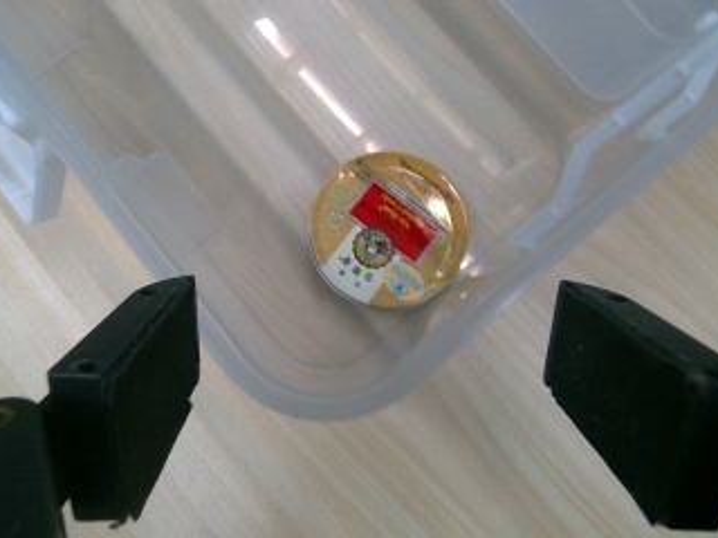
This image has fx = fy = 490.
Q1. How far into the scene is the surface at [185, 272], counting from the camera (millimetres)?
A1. 229 mm.

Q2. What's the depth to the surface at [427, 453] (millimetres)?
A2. 228 mm.

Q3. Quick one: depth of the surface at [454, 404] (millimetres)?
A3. 233 mm.

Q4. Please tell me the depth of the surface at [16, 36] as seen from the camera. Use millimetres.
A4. 238 mm.

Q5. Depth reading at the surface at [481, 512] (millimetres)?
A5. 227 mm.

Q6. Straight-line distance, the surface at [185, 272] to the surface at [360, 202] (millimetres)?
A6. 91 mm.

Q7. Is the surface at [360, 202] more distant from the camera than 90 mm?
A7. Yes.

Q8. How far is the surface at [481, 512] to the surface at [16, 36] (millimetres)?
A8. 329 mm.

